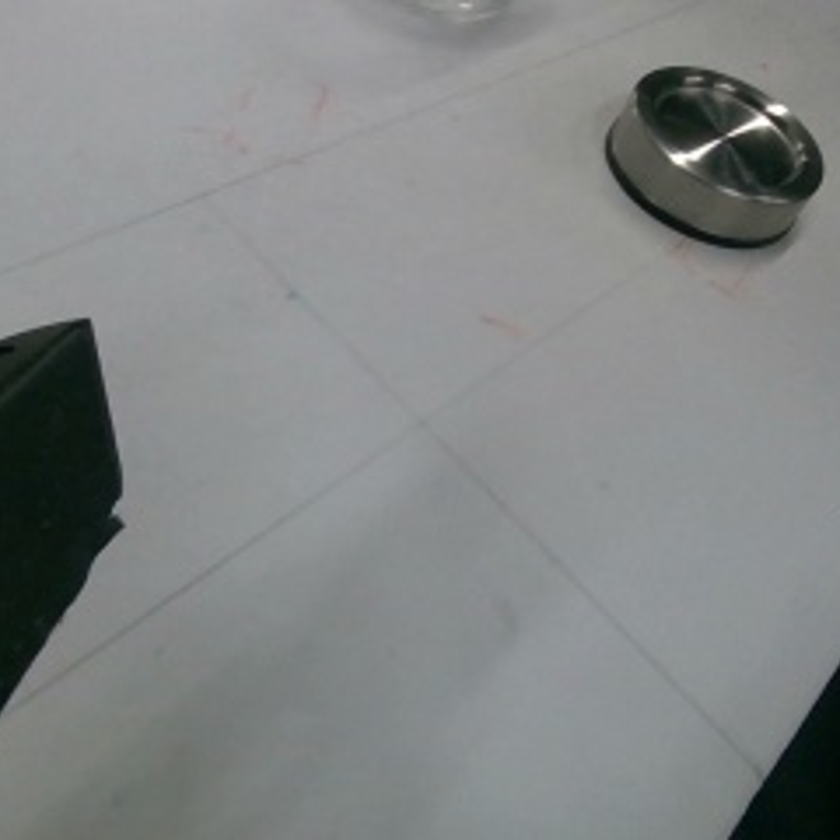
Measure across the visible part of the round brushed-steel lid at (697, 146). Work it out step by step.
Actual span ≈ 6.8 cm
Opposite edges: (628, 103), (800, 211)
Span in pixels = √((800 - 628)² + (211 - 103)²) = 203 px
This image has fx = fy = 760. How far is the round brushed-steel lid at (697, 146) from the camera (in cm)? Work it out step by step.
Depth = focal length · actual span / span in pixels = 760 · 6.8 / 203 = 25.5 cm
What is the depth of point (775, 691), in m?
0.171
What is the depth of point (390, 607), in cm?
16.1
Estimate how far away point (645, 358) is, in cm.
22.0
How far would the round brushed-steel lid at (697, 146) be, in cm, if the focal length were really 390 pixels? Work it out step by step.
Depth = focal length · actual span / span in pixels = 390 · 6.8 / 203 = 13.1 cm
